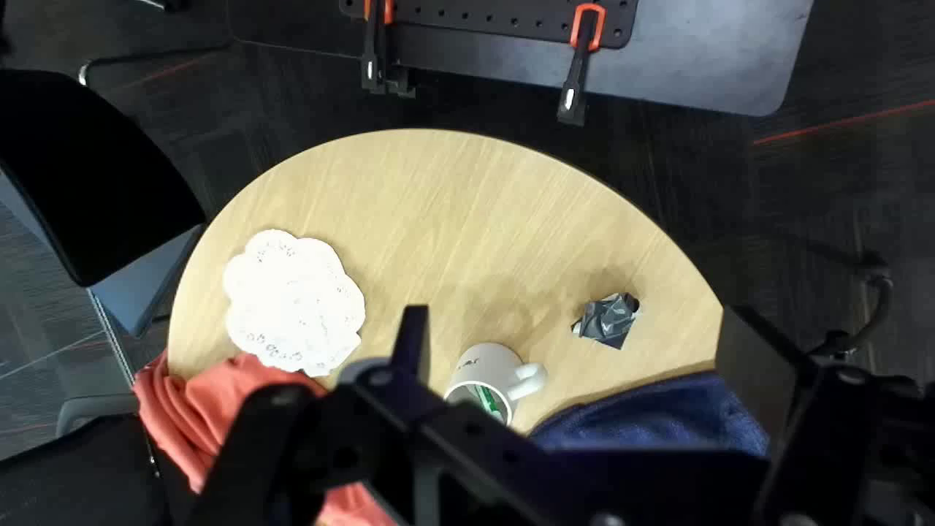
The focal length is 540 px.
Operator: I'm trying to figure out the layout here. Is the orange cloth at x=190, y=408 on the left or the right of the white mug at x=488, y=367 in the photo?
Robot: Left
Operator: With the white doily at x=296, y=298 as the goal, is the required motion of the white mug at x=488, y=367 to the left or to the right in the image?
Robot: Left
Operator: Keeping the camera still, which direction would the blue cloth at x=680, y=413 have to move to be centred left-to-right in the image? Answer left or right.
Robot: Left
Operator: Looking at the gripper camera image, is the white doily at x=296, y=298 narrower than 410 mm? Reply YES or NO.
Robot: YES
